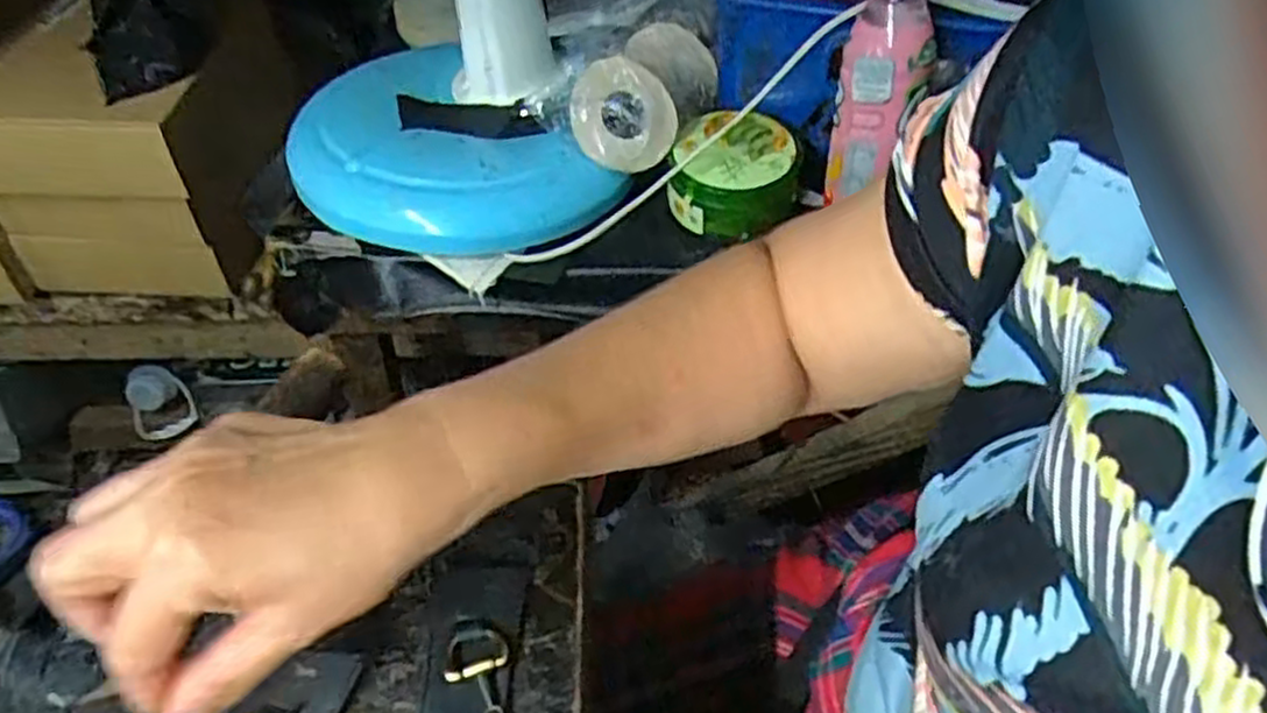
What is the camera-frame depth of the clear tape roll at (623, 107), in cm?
67.1
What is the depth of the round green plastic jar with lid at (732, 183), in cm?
68.8
